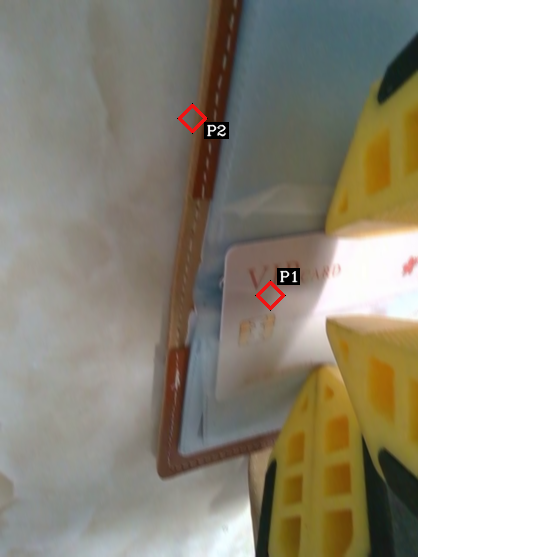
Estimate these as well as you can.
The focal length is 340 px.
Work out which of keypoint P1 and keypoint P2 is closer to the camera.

Going with keypoint P2.

